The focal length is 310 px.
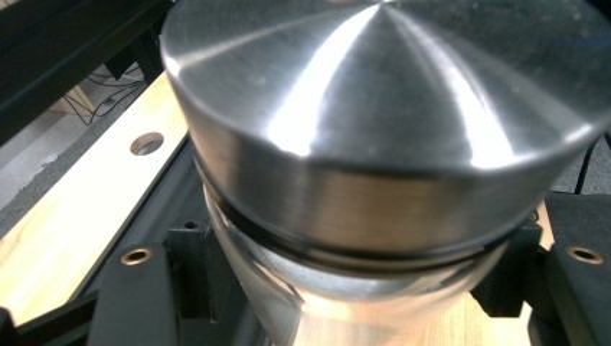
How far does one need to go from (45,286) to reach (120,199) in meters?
0.110

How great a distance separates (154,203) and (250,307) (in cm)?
17.3

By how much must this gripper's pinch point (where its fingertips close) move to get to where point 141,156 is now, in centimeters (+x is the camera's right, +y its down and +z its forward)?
(-23.0, -3.0, 30.6)

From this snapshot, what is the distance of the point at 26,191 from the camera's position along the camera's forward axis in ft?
4.370

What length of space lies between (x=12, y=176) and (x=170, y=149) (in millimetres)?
1427

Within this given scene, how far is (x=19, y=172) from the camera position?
1.366 m

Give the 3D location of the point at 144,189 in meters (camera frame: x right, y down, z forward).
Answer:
(-0.197, 0.020, 0.382)

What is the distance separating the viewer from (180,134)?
442 millimetres

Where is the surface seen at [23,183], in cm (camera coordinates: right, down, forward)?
(-124.8, 4.6, 137.3)

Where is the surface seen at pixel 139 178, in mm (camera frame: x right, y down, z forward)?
(-211, 6, 394)

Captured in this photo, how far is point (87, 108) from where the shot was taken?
158.5cm

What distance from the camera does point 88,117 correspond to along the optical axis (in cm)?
163.0

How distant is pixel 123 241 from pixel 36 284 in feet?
0.276

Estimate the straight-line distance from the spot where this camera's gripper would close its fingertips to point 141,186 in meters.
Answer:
0.344

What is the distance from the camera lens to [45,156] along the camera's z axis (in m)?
1.456

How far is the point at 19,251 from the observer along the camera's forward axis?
34.0 cm

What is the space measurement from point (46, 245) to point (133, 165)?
0.127m

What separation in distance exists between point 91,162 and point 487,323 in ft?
1.607

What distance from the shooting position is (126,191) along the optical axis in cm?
38.1

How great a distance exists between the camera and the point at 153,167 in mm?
403
